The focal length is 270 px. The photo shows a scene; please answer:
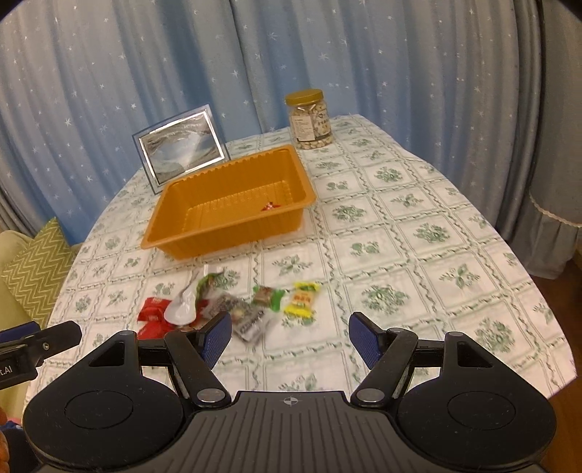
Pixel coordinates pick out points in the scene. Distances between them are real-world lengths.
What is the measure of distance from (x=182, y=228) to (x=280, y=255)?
0.736 ft

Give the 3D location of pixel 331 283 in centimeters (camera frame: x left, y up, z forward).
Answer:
(-4.9, -3.9, 32.3)

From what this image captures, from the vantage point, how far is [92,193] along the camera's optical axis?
0.898 metres

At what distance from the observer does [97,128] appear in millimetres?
742

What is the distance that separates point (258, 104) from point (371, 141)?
1.339ft

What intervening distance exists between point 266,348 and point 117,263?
1.227 ft

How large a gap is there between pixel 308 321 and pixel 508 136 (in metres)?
1.236

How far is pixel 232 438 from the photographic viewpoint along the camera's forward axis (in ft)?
0.141

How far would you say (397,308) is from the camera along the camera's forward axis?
27.5 centimetres

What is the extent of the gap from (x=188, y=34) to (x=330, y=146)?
0.627 m

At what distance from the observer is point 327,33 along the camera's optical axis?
2.053 ft

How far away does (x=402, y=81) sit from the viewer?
2.568 feet

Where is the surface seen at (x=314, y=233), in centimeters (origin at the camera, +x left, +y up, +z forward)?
(-3.6, 2.7, 40.0)

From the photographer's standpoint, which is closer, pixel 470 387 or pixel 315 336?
pixel 470 387

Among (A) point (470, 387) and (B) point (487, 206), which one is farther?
(B) point (487, 206)

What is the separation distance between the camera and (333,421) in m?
0.049

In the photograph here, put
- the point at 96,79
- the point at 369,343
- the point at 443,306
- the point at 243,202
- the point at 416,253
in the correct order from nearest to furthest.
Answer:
the point at 369,343
the point at 443,306
the point at 416,253
the point at 243,202
the point at 96,79

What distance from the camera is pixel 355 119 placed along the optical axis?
75.2cm

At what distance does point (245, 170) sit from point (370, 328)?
46.1cm

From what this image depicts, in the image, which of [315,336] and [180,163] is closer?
[315,336]

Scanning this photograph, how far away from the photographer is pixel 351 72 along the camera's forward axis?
2.335ft

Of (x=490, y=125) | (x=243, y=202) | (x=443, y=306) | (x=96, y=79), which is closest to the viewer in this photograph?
(x=443, y=306)

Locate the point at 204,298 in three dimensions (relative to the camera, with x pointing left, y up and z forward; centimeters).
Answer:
(11.2, -6.1, 33.8)
